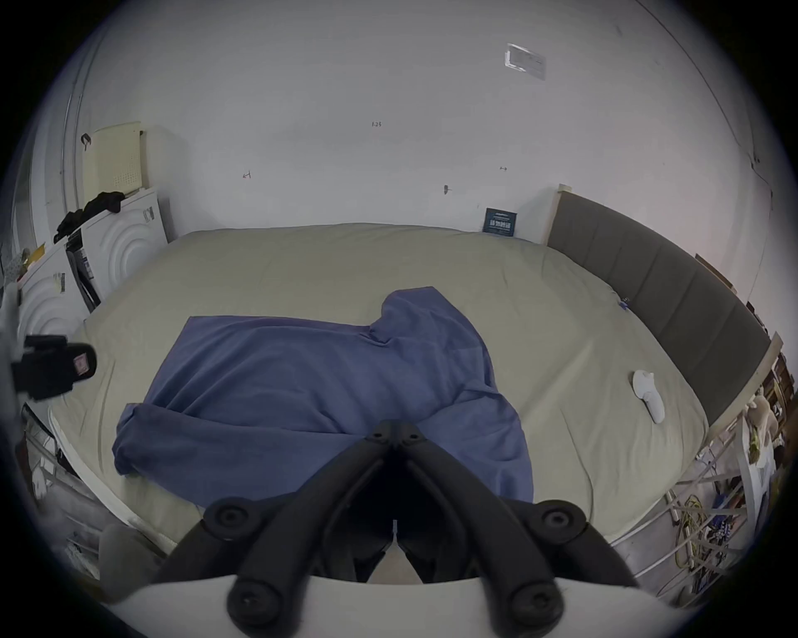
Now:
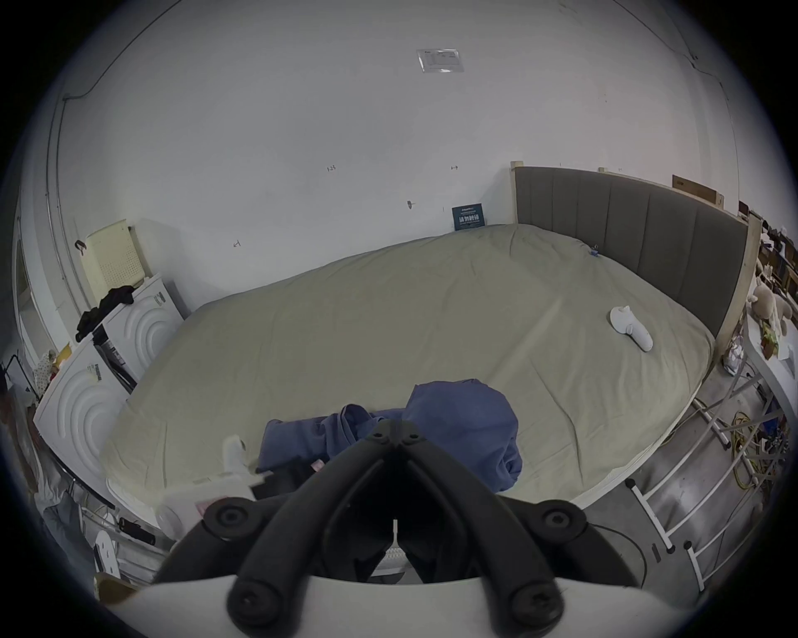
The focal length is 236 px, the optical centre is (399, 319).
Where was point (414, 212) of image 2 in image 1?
[448, 199]
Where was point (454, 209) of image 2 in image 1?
[488, 210]
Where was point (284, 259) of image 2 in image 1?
[293, 206]
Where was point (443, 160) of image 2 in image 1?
[495, 157]
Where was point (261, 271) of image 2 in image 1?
[264, 212]
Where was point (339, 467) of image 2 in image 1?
on the gripper
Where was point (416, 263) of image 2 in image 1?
[441, 253]
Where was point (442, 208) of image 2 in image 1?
[477, 205]
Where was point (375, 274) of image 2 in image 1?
[394, 251]
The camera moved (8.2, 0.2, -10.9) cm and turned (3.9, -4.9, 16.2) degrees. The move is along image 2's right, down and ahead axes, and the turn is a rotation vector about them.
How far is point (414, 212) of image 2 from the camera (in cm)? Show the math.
In image 1: (448, 199)
Lens distortion: too large to triangulate
Estimated depth ≈ 115.1 cm
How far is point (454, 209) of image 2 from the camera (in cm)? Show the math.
In image 1: (488, 210)
Lens distortion: too large to triangulate
Estimated depth ≈ 116.3 cm
